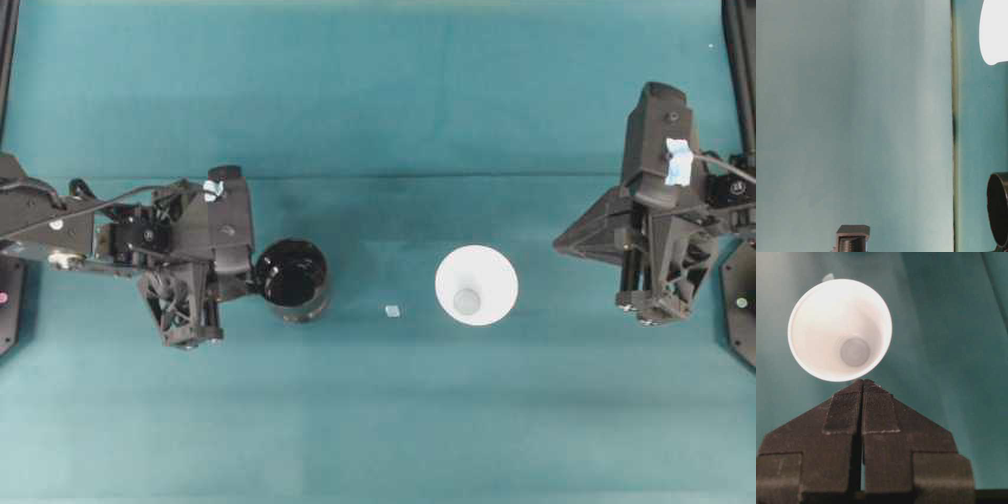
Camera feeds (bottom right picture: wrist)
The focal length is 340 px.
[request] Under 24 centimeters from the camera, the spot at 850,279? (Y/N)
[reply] N
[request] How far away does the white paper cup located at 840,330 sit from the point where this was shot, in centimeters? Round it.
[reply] 31 centimeters
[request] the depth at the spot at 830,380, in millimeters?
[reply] 248 millimeters
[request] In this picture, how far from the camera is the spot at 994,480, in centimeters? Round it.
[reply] 30 centimeters
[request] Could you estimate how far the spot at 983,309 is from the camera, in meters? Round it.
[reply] 0.33 meters
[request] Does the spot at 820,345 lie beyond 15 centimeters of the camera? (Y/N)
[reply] Y
